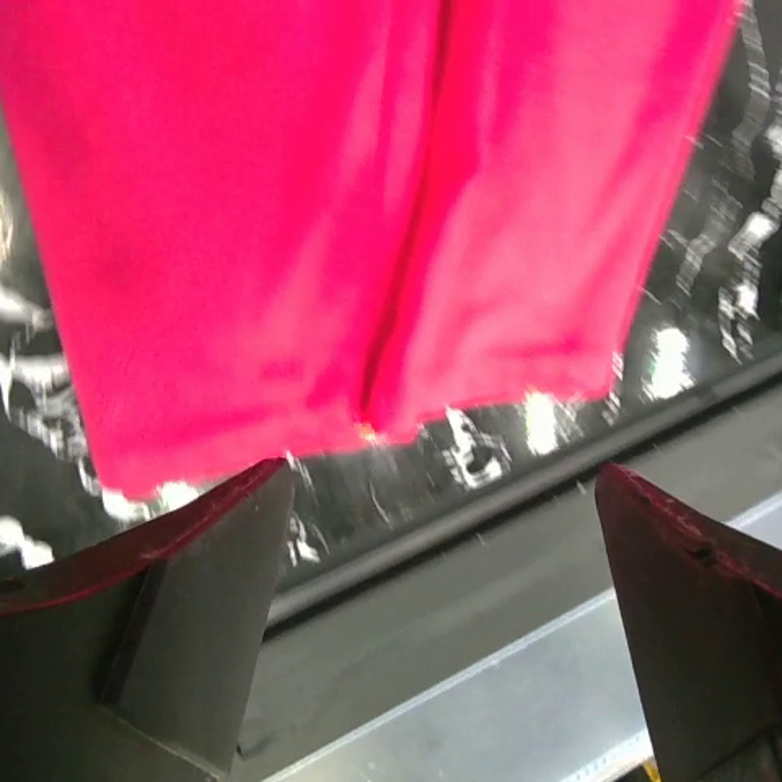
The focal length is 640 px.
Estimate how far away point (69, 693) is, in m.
0.06
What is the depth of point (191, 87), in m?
0.16
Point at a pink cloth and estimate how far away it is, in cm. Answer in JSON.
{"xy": [328, 220], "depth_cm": 19.1}
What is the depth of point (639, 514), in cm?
12.1
